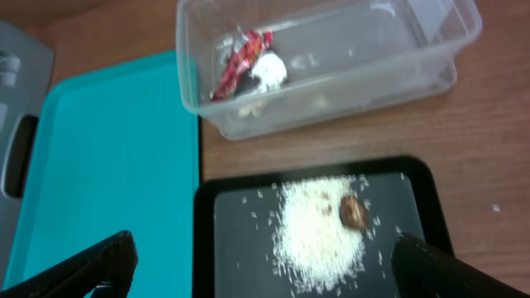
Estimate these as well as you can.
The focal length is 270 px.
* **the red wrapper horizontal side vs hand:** Left
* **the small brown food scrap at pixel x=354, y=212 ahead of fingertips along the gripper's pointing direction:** 6.7 in
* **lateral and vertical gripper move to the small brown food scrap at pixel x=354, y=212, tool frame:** Right by 3.9 in, down by 4.6 in
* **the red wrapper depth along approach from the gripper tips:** 13.4 in
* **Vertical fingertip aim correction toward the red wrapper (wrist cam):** Up
